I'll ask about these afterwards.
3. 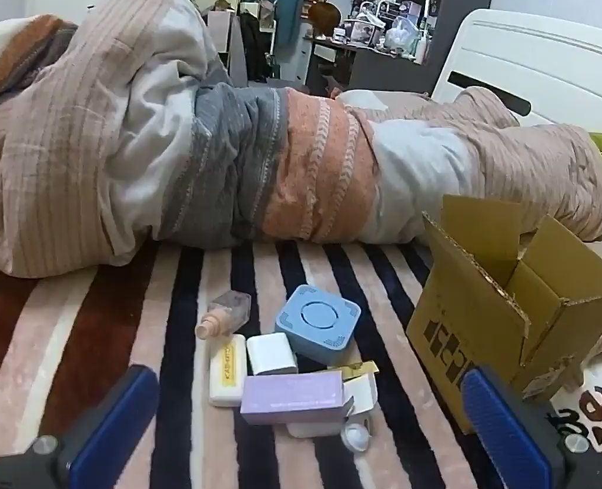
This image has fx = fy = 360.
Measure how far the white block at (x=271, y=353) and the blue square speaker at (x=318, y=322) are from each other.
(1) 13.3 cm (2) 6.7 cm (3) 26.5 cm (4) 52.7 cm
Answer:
(2)
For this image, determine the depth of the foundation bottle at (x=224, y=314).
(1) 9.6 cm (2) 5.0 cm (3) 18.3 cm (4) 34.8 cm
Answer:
(4)
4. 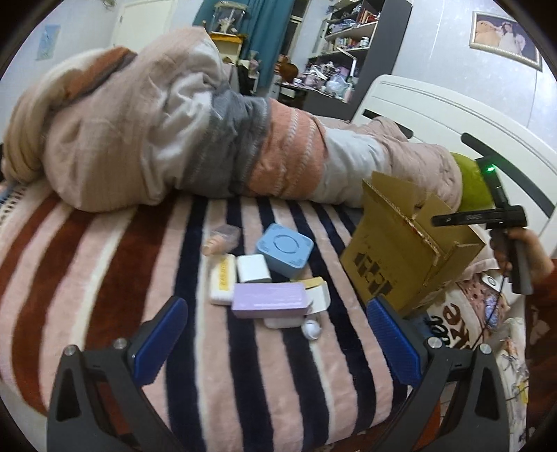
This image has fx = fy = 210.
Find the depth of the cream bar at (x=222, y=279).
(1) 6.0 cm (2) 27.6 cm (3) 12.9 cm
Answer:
(2)
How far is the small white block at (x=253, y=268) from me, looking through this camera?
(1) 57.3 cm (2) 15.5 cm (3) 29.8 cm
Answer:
(3)
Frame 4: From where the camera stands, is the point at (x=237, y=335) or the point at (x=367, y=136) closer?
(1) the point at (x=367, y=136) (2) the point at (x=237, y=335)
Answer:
(2)
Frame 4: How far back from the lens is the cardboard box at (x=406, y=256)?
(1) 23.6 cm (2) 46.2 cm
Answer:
(1)
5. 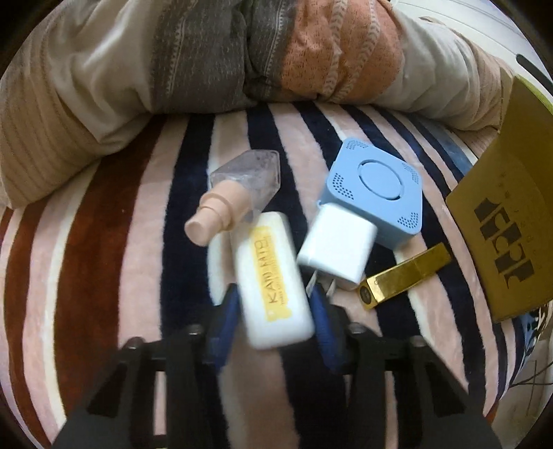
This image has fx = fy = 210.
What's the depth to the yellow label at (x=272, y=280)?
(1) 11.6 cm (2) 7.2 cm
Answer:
(1)
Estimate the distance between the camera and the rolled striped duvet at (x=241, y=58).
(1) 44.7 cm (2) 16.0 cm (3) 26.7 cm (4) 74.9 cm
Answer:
(2)
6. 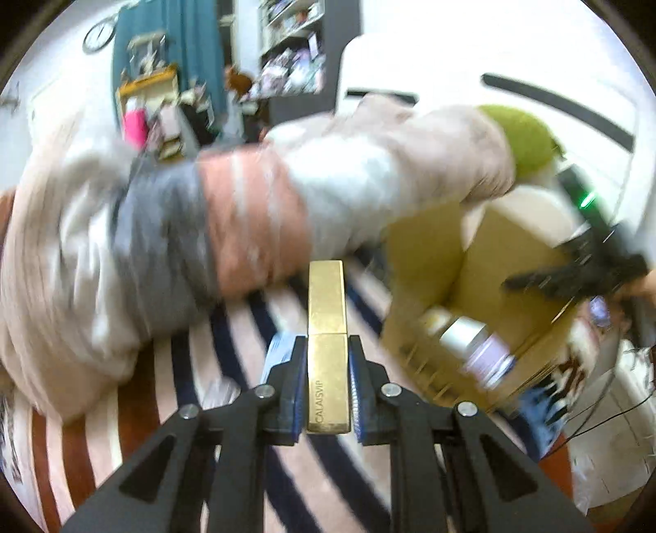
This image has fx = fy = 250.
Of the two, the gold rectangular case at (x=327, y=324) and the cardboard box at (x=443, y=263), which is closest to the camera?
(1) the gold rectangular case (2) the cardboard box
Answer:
(1)
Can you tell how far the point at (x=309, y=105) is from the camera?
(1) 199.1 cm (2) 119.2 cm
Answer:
(2)
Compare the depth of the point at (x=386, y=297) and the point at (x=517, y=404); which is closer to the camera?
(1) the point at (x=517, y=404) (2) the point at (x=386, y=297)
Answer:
(1)
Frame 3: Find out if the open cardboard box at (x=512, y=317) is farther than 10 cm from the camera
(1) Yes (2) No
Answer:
(1)
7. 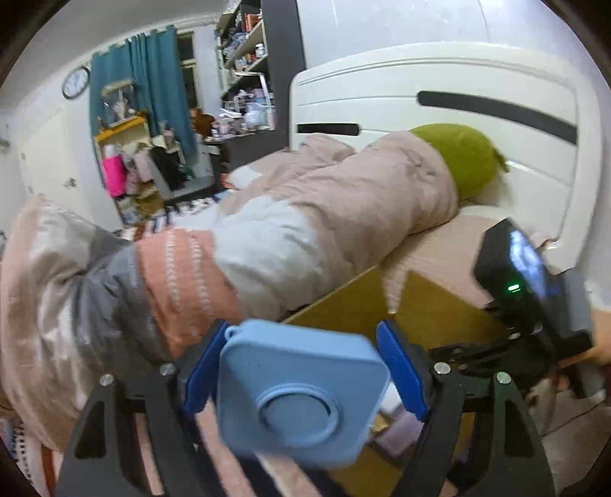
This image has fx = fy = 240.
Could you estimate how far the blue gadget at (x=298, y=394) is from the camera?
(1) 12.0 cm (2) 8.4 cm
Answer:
(2)
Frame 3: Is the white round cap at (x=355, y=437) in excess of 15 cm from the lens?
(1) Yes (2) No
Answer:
(1)
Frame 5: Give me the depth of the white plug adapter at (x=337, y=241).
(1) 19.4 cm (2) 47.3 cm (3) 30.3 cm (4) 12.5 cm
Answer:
(4)
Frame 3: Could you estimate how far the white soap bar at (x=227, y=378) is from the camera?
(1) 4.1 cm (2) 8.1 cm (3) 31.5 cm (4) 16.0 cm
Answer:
(3)
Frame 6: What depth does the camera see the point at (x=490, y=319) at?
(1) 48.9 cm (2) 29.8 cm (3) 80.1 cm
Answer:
(2)
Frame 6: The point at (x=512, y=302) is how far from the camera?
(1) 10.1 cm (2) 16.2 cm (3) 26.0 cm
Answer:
(3)
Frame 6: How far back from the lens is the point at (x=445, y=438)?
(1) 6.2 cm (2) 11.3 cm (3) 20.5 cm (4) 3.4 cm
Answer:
(1)
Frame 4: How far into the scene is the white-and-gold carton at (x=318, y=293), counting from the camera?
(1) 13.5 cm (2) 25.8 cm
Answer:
(2)
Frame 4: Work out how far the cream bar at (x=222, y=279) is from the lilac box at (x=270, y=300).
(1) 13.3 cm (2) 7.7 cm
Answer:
(2)
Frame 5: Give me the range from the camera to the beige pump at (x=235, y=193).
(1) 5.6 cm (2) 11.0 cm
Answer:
(2)
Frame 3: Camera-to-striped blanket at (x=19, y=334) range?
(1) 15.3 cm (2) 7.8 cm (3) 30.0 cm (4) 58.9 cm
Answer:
(3)
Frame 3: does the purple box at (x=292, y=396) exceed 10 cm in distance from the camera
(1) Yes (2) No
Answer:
(1)
